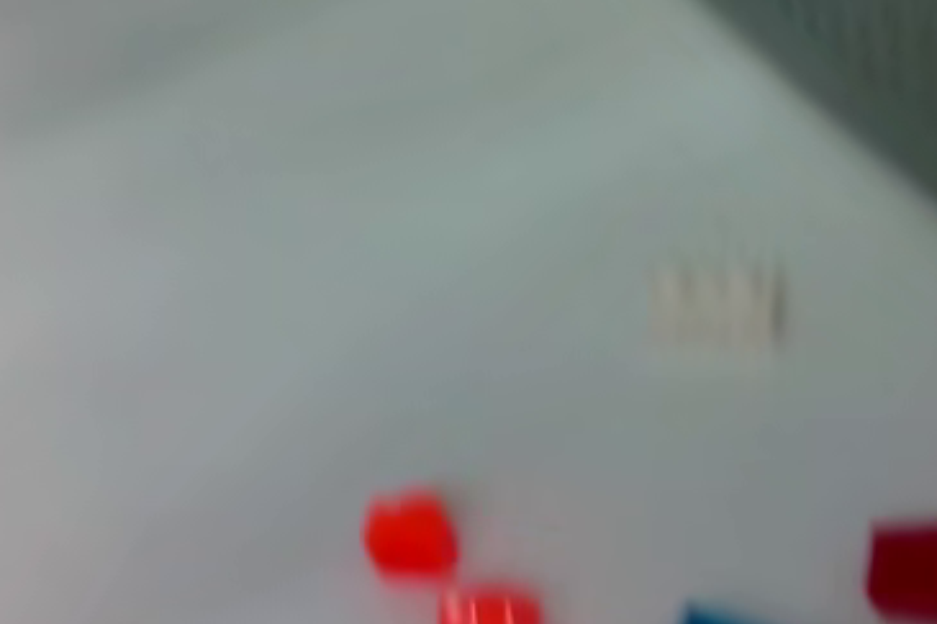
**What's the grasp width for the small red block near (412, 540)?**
1.9 cm

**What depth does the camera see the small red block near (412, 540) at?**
32.0 cm

